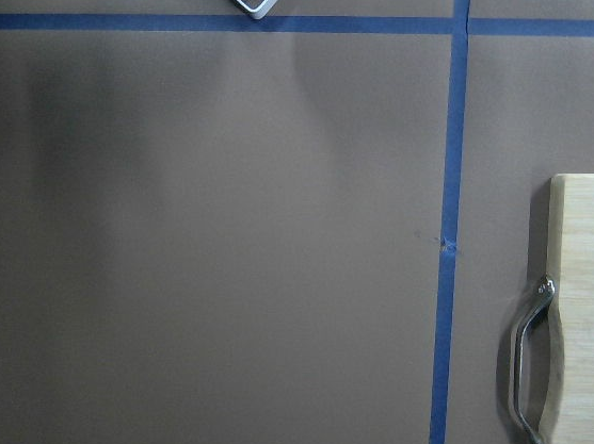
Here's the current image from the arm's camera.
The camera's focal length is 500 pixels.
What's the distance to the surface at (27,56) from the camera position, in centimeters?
About 31 centimeters.

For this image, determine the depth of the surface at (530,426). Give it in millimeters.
About 303 millimeters.

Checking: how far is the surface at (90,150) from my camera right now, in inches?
About 12 inches.

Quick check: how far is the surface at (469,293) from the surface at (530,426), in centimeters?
About 9 centimeters.

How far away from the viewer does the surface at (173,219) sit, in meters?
About 0.31 meters.

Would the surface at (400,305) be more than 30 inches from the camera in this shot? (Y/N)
N.

